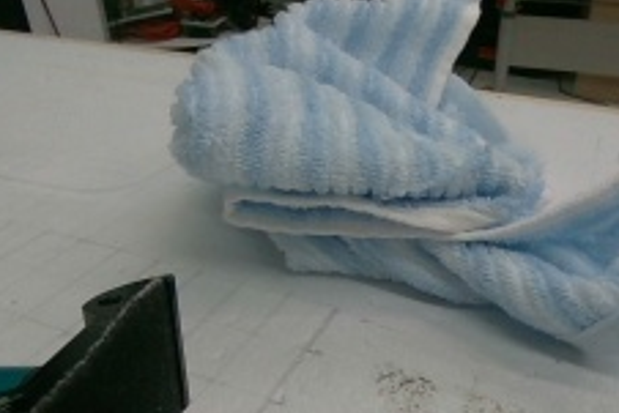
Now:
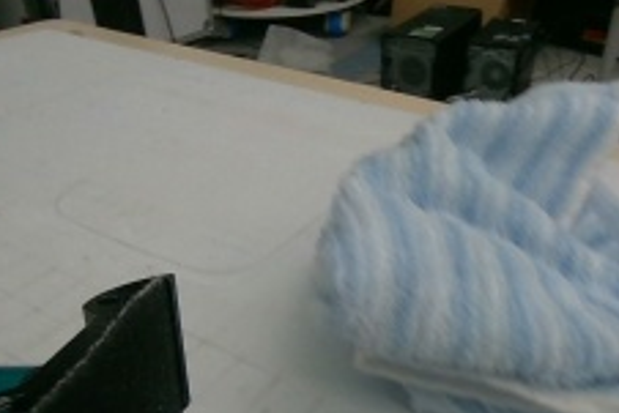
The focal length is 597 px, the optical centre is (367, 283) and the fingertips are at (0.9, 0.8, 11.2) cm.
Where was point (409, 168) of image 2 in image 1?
[266, 43]
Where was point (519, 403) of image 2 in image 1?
[375, 226]
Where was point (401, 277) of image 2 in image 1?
[252, 105]
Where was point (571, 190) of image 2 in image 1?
[428, 81]
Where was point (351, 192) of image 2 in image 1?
[210, 59]
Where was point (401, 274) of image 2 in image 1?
[252, 103]
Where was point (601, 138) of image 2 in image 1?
[451, 32]
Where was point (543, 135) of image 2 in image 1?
[397, 27]
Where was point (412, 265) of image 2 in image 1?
[264, 97]
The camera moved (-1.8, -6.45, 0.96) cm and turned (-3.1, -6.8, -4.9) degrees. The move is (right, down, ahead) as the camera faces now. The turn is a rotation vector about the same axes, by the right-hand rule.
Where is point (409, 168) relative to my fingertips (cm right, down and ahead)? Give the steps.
Match in image 1: (266, 43)
Lens distortion: small
Corrected for the turn = (266, 43) rotated by (3.1, 6.8, 4.9) degrees = (359, 3)
Disparity in y = 3 − 168 = -165 px
Pixels from centre = 3 − 283 = -280 px
Depth = (focal length × move down − pixels from centre × move ahead) ÷ disparity = (597 × (-6.45) − (-280) × 0.96) ÷ (-165) = (-3850.65 − (-268.8)) ÷ (-165) = -3581.85 ÷ (-165) = 21.7 cm
Right of the camera = (x − centre x) × depth ÷ focal length = (409 − 367) × 21.7 ÷ 597 = 1.5 cm
Down from the camera = (y − centre y) × depth ÷ focal length = (168 − 283) × 21.7 ÷ 597 = -4.2 cm
From the fingertips = (right, down, depth) − fingertips = (1.5, -4.2, 21.7) − (0.9, 0.8, 11.2) = (0.6, -5.0, 10.5) cm
Would the fingertips close on that exact spot? no
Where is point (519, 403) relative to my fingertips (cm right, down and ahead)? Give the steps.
Match in image 1: (375, 226)
Lens distortion: small
Corrected for the turn = (375, 226) rotated by (3.1, 6.8, 4.9) degrees = (453, 196)
Disparity in y = 196 − 403 = -207 px
Pixels from centre = 196 − 283 = -87 px
Depth = (focal length × move down − pixels from centre × move ahead) ÷ disparity = (597 × (-6.45) − (-87) × 0.96) ÷ (-207) = (-3850.65 − (-83.52)) ÷ (-207) = -3767.13 ÷ (-207) = 18.2 cm
Right of the camera = (x − centre x) × depth ÷ focal length = (519 − 367) × 18.2 ÷ 597 = 4.6 cm
Down from the camera = (y − centre y) × depth ÷ focal length = (403 − 283) × 18.2 ÷ 597 = 3.7 cm
From the fingertips = (right, down, depth) − fingertips = (4.6, 3.7, 18.2) − (0.9, 0.8, 11.2) = (3.7, 2.9, 7.0) cm
Would the fingertips close on that exact spot? no
